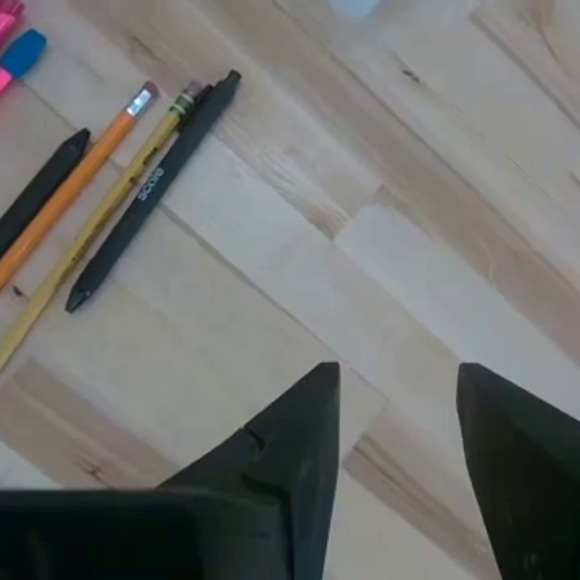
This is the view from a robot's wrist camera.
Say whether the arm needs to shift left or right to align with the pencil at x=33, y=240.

left

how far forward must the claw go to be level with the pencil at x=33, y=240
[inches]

5.7

